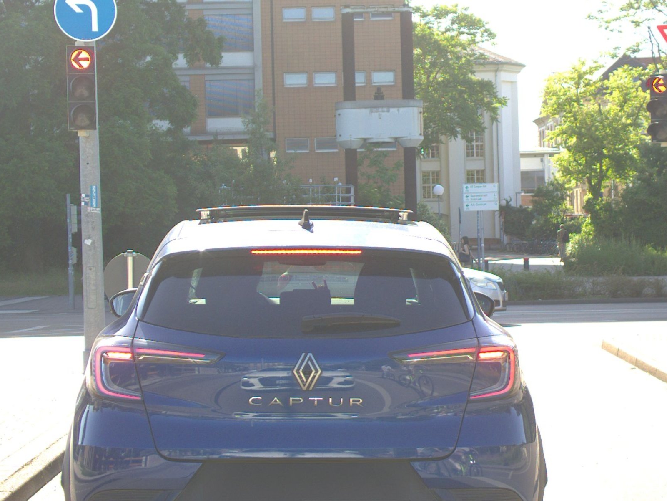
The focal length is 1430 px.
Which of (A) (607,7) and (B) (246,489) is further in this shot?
(A) (607,7)

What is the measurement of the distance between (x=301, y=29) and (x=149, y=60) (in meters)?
25.7

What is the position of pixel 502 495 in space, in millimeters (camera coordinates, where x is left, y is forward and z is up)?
(-590, 4960, -845)

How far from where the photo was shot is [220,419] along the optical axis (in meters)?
4.89

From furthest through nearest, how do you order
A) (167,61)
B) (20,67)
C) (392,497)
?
(167,61)
(20,67)
(392,497)

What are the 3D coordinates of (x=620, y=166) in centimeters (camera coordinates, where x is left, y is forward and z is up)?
(-1593, 7892, 461)

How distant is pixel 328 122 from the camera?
261 ft

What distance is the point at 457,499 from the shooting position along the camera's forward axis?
4867mm

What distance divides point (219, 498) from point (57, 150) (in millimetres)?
48256

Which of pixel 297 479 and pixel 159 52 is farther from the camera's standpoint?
pixel 159 52

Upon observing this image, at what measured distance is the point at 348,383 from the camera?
486 centimetres

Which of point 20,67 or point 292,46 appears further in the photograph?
point 292,46

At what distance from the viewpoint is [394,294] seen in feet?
16.2

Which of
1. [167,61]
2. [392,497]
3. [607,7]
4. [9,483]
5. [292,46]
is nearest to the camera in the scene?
[392,497]

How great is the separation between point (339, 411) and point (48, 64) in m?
52.7

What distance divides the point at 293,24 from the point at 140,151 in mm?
28594

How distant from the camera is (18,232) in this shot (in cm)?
5211

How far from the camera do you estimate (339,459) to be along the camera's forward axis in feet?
16.0

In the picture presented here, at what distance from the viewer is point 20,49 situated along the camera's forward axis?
5019cm

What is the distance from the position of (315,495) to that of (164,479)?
1.69 feet

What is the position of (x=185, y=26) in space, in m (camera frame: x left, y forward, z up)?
(6.20, 59.87, 9.32)

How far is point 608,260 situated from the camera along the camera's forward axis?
164ft

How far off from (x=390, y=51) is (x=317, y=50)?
407 centimetres
